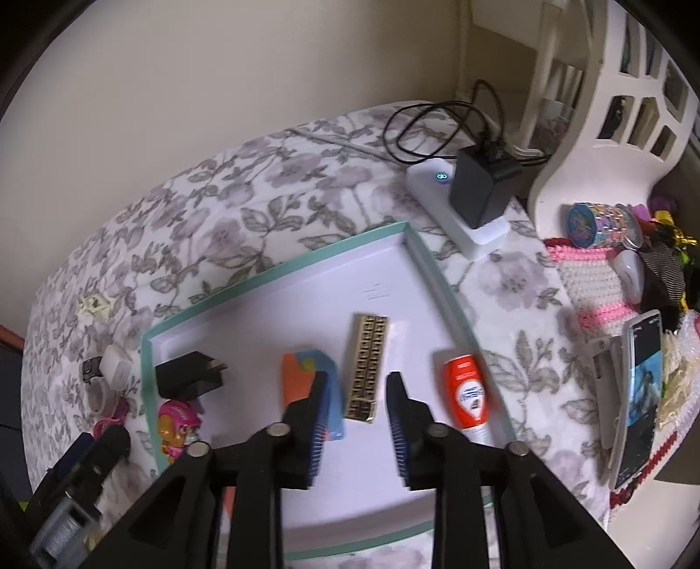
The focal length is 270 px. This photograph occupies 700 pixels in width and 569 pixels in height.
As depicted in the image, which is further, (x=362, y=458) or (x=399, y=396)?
(x=362, y=458)

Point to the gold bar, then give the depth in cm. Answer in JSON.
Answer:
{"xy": [367, 363], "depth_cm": 19.6}

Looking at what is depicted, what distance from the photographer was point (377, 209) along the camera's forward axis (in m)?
0.268

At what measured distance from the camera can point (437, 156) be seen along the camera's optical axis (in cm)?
29.6

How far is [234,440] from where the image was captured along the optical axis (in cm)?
19.8

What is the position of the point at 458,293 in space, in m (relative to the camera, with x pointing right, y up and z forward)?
(0.091, 0.012, 0.224)

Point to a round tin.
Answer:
[600,223]

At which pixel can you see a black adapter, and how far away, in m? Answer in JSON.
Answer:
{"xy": [476, 197], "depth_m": 0.182}

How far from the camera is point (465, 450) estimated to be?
0.064 meters

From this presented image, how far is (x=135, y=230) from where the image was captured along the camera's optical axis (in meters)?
0.335

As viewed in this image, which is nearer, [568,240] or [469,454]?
[469,454]

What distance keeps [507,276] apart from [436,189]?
10.7cm

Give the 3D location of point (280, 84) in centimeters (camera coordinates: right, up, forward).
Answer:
(-12.1, 36.3, 31.1)

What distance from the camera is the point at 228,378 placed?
0.219 meters

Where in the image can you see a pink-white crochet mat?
(600,280)

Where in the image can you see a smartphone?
(638,394)

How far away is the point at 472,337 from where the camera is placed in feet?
0.595

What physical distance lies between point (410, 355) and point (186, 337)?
22.2cm

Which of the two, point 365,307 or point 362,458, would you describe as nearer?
point 362,458

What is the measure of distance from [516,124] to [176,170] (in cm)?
58.6

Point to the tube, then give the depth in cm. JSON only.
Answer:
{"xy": [466, 394], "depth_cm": 17.2}

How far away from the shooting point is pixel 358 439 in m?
0.189

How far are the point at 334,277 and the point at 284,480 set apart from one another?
0.640 ft
